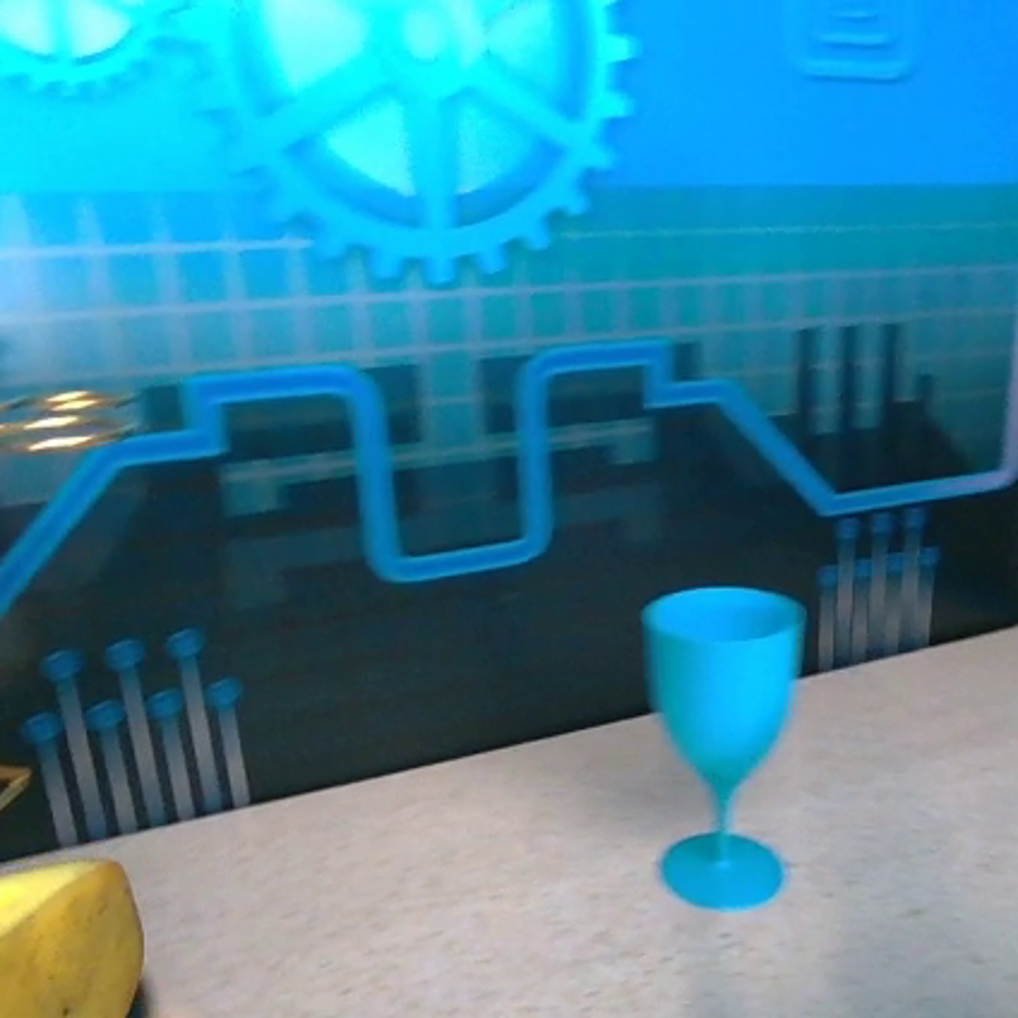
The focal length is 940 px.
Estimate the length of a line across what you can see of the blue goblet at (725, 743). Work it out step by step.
True size ≈ 18.3 cm
Endpoints: (725, 589), (725, 908)
Size in the image = 908 - 589 = 319 px
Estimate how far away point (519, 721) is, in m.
0.729
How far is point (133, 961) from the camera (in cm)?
9.3
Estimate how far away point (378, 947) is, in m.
0.512
